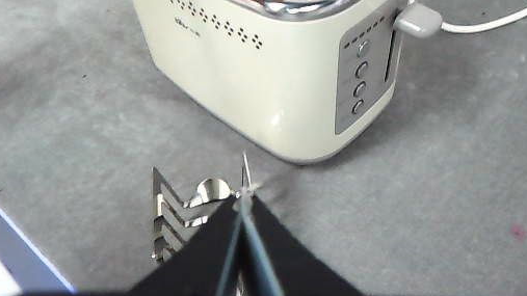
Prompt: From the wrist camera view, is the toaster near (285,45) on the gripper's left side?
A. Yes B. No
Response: B. No

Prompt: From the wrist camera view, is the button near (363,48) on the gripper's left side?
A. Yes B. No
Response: B. No

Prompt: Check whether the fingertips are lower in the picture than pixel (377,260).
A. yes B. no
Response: B. no

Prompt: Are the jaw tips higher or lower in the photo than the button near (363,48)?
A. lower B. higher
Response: A. lower

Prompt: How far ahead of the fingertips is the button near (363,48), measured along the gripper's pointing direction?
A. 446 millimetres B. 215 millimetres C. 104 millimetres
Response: B. 215 millimetres

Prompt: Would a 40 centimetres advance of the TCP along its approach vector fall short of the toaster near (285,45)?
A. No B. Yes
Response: A. No

